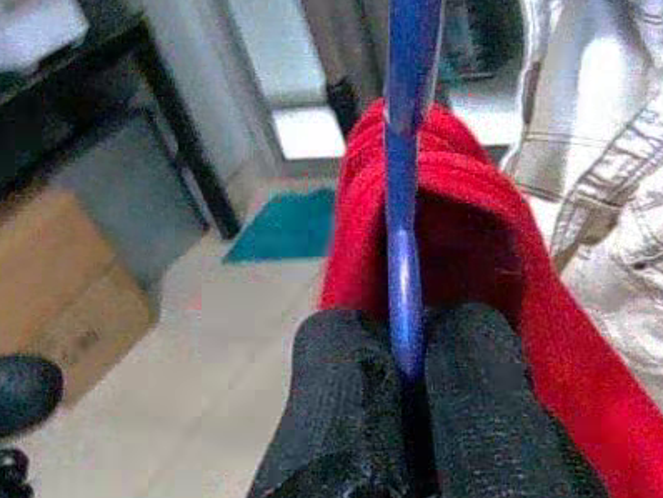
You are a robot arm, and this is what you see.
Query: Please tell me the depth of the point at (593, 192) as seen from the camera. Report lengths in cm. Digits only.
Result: 47.6
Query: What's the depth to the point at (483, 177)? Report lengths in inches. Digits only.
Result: 4.1
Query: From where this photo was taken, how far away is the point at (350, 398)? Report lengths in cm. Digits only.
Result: 7.0
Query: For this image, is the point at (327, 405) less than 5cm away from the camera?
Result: no
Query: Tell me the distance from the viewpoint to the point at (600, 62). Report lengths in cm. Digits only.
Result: 59.6
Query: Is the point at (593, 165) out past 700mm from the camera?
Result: no
